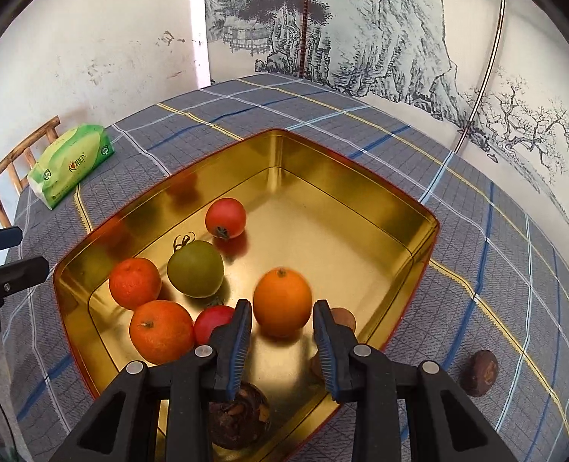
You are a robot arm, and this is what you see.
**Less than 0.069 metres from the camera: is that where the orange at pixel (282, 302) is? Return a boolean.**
False

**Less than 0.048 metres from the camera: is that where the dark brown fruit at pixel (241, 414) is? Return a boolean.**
False

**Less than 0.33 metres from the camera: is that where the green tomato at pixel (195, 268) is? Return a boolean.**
True

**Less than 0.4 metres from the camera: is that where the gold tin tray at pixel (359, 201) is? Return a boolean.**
True

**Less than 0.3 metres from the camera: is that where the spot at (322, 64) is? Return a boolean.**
False

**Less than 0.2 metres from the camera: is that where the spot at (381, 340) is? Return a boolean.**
True

